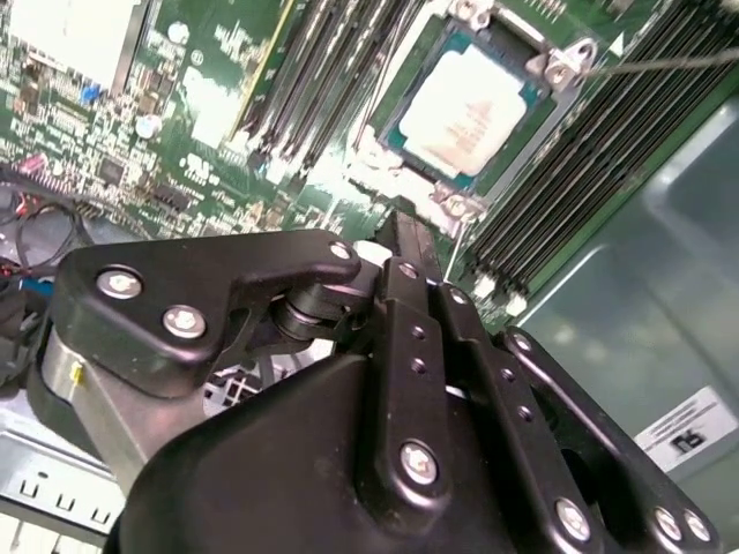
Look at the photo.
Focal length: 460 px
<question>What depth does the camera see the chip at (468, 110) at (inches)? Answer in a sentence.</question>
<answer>The estimated depth of the chip at (468, 110) from the camera is 7.6 in.</answer>
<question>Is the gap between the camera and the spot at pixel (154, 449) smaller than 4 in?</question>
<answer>yes</answer>
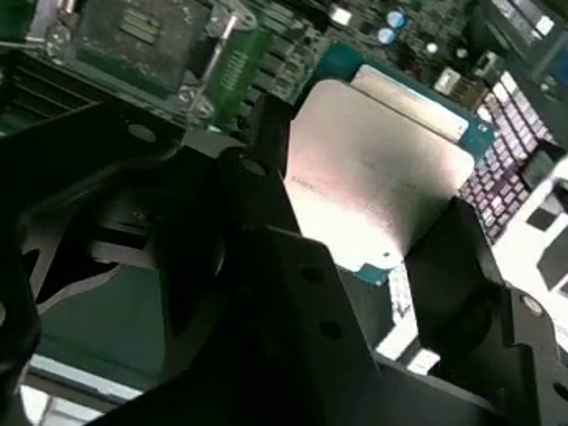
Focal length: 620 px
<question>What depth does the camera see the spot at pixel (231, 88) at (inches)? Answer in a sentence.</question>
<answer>The estimated depth of the spot at pixel (231, 88) from the camera is 13.3 in.</answer>
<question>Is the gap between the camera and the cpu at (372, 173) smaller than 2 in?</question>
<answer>no</answer>
